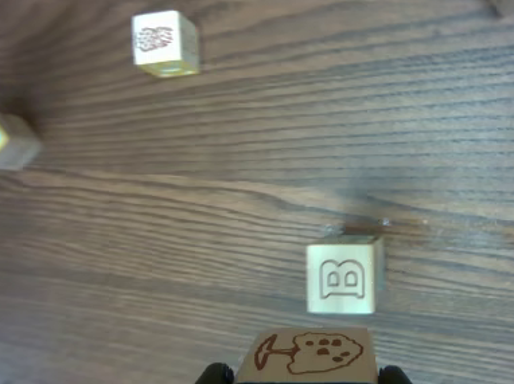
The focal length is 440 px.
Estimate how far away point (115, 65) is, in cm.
30.5
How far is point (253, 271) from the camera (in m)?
0.29
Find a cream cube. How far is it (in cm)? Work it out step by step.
Location: (164, 30)
Endpoints: (133, 46), (199, 42)
Span in pixels = sqrt((199 - 133)^2 + (46 - 42)^2) = 66 px
True span ≈ 4.1 cm
Depth = focal length * true span / span in pixels = 440 * 4.1 / 66 = 27.3 cm
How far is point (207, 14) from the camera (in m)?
0.29
